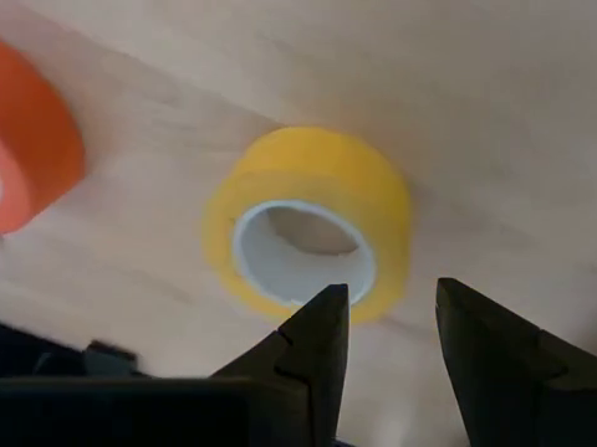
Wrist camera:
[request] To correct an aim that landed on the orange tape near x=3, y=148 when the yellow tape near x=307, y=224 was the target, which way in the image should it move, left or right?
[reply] right
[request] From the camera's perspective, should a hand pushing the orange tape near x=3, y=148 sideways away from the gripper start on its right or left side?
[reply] right
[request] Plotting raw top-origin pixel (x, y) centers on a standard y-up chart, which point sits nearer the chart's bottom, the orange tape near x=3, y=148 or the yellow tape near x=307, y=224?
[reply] the orange tape
